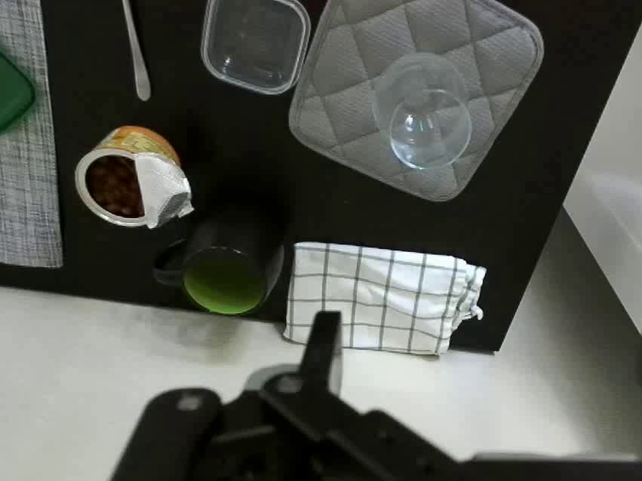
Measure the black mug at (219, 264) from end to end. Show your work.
Actual span ≈ 12.2 cm
Edges: (196, 304), (255, 204)
Span in the image = √((255 - 196)² + (304 - 204)²) = 116 px
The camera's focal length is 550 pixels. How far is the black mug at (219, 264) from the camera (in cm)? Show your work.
Depth = focal length × actual span / span in the image = 550 × 12.2 / 116 = 57.8 cm
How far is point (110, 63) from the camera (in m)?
0.535
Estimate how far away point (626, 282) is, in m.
0.694
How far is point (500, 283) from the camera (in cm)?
69.8
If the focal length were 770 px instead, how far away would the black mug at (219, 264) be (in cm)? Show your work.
Depth = focal length × actual span / span in the image = 770 × 12.2 / 116 = 81.0 cm
